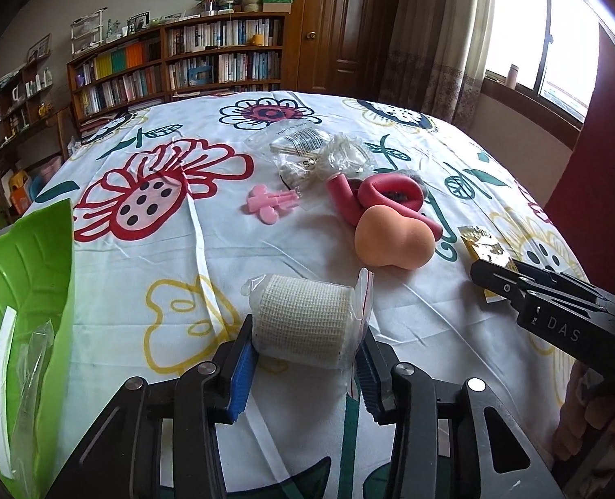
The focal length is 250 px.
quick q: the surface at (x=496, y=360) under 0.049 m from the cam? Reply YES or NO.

NO.

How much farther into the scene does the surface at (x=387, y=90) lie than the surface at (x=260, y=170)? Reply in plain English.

Depth-wise, the surface at (x=387, y=90) exceeds the surface at (x=260, y=170) by 1.319 m.

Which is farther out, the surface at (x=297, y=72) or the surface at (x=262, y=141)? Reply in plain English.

Between the surface at (x=297, y=72) and the surface at (x=262, y=141), the one lying at greater depth is the surface at (x=297, y=72).

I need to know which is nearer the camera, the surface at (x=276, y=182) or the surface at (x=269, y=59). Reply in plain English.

Between the surface at (x=276, y=182) and the surface at (x=269, y=59), the lens is nearest to the surface at (x=276, y=182).

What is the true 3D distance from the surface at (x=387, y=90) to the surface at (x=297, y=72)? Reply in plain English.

Measured point to point, the surface at (x=387, y=90) and the surface at (x=297, y=72) are 0.686 m apart.

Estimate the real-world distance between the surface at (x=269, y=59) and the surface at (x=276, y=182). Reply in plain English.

Straight-line distance, the surface at (x=269, y=59) to the surface at (x=276, y=182): 1.672 m.

